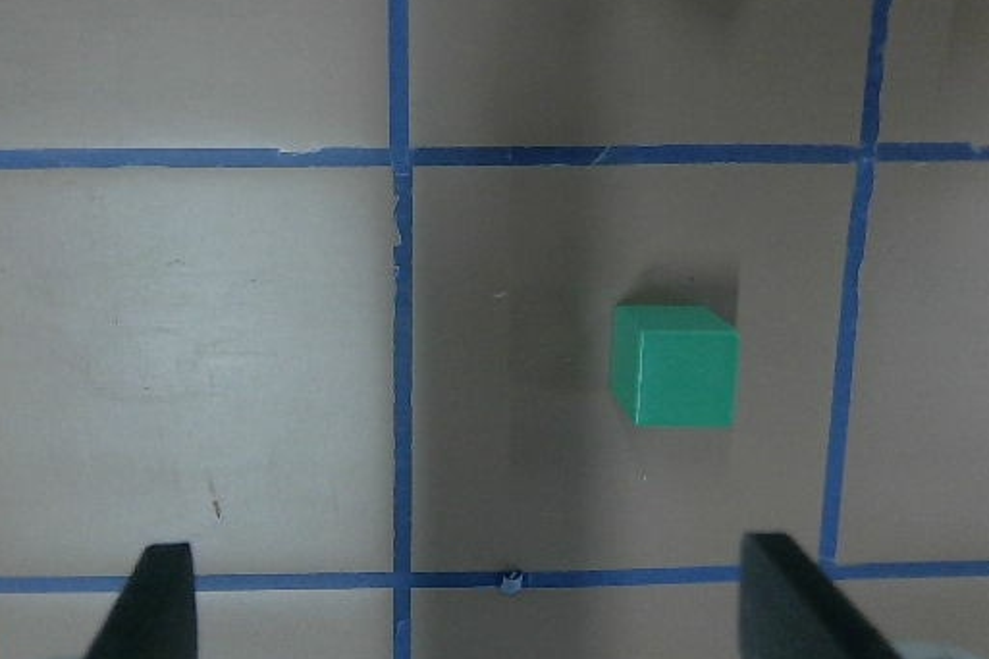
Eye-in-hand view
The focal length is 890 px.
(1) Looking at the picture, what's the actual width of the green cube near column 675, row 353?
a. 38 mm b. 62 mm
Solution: b
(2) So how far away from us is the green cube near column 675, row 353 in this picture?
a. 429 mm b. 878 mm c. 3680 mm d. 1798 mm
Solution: a
